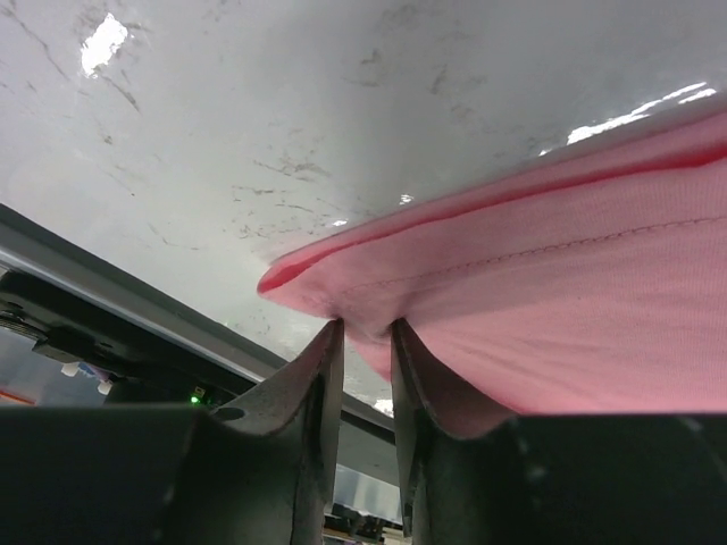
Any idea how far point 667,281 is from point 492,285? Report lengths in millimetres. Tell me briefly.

roughly 38 millimeters

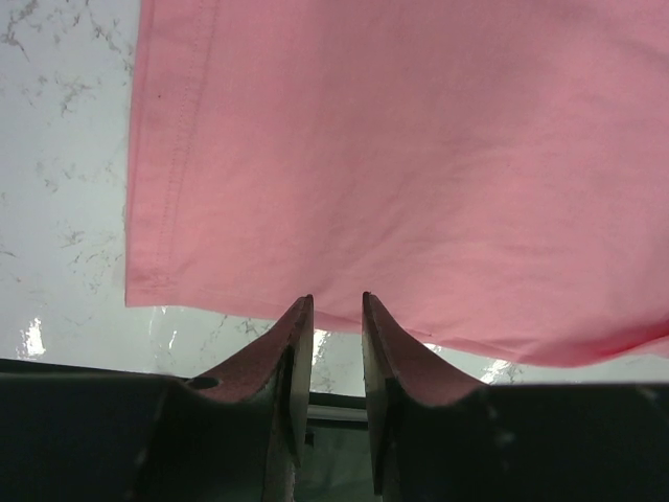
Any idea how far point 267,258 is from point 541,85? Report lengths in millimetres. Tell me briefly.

roughly 171 millimeters

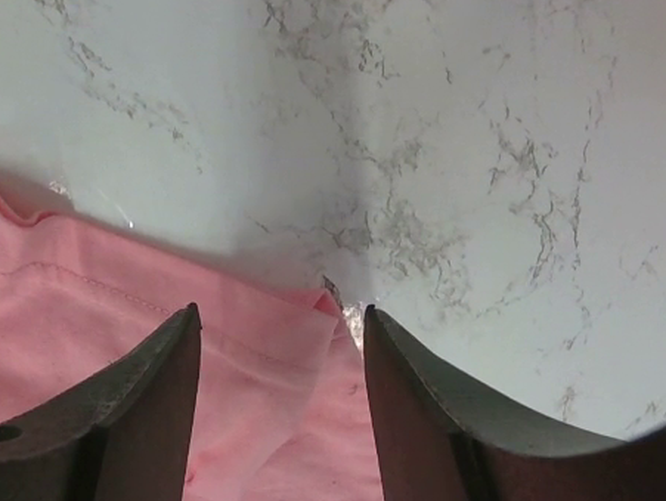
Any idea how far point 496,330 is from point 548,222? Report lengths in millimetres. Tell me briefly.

roughly 39 millimeters

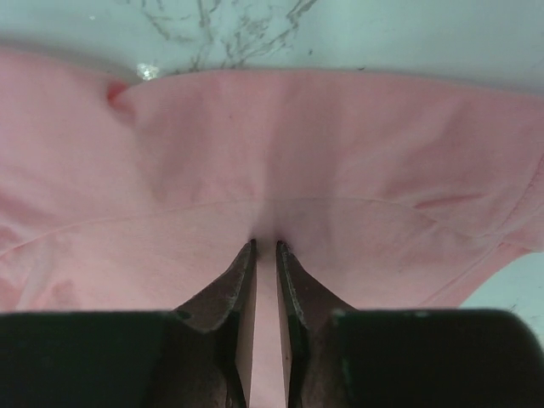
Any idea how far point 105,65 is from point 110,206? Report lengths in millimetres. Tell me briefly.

roughly 55 millimeters

